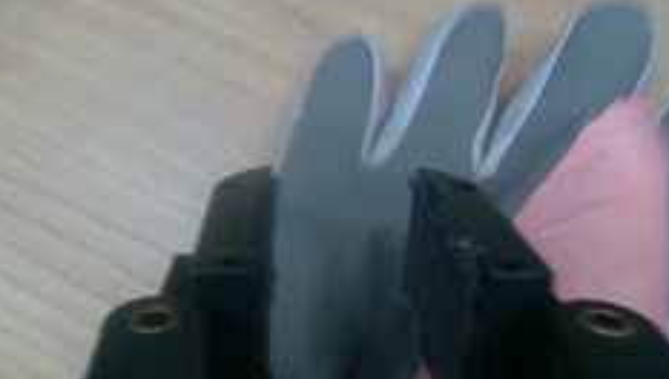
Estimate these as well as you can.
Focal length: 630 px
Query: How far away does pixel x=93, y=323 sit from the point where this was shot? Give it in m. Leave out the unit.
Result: 0.159
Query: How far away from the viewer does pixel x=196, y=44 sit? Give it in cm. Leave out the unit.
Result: 20.8
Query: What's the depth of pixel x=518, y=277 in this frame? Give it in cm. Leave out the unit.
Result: 7.5
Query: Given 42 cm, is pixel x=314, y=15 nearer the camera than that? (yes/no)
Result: Yes
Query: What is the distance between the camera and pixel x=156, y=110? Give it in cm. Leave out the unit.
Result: 19.4
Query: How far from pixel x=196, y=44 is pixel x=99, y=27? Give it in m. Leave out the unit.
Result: 0.036
